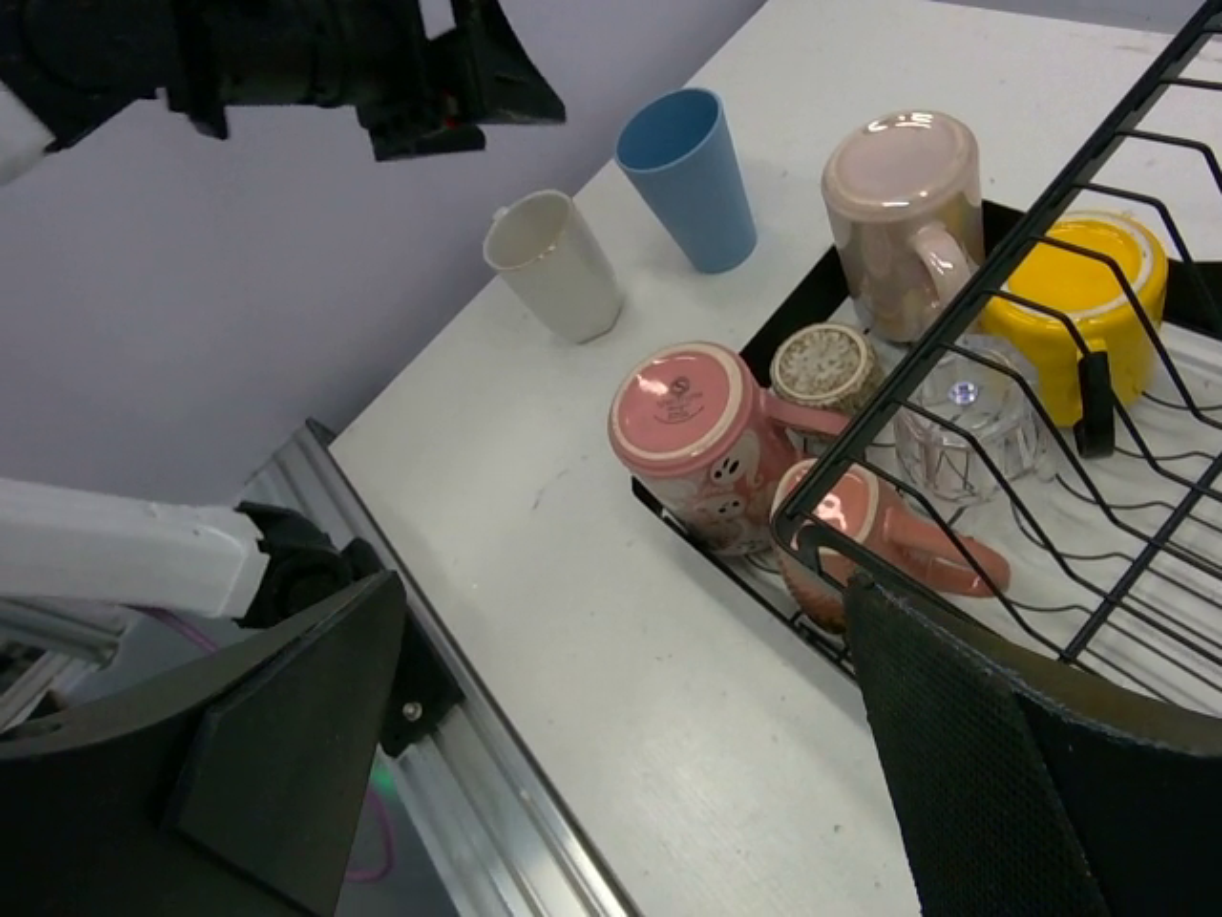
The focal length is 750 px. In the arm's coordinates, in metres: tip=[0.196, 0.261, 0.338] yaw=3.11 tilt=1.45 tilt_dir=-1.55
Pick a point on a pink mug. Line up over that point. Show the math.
Pink mug: pixel (694, 425)
Going straight down, the gripper lands at: (888, 794)
Error right in the picture ~ -0.047 m
Error up in the picture ~ 0.165 m
Picture right, in the arm's axes = (cos(yaw), sin(yaw)) = (cos(3.11), sin(3.11)) = (-1.000, 0.032)
Picture up, in the arm's axes = (-sin(yaw), cos(yaw)) = (-0.032, -1.000)
Move = error right * picture right + error up * picture up = -0.047 * (-1.000, 0.032) + 0.165 * (-0.032, -1.000) = (0.042, -0.167) m
New position = tip + move = (0.196, 0.261) + (0.042, -0.167) = (0.238, 0.094) m
Distance to move = sqrt(0.042**2 + (-0.167)**2) = 0.172 m
Already lined up (within 0.02 m)? 0.172 >= 0.02, so no
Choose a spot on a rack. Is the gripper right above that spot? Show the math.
Rack: pixel (1110, 535)
Going straight down, the gripper lands at: (888, 794)
Error right in the picture ~ 0.140 m
Error up in the picture ~ 0.119 m
Picture right, in the arm's axes = (cos(yaw), sin(yaw)) = (cos(3.11), sin(3.11)) = (-1.000, 0.032)
Picture up, in the arm's axes = (-sin(yaw), cos(yaw)) = (-0.032, -1.000)
Move = error right * picture right + error up * picture up = 0.140 * (-1.000, 0.032) + 0.119 * (-0.032, -1.000) = (-0.144, -0.115) m
New position = tip + move = (0.196, 0.261) + (-0.144, -0.115) = (0.052, 0.146) m
Distance to move = sqrt((-0.144)**2 + (-0.115)**2) = 0.184 m
Lined up (within 0.02 m)? 0.184 >= 0.02, so no
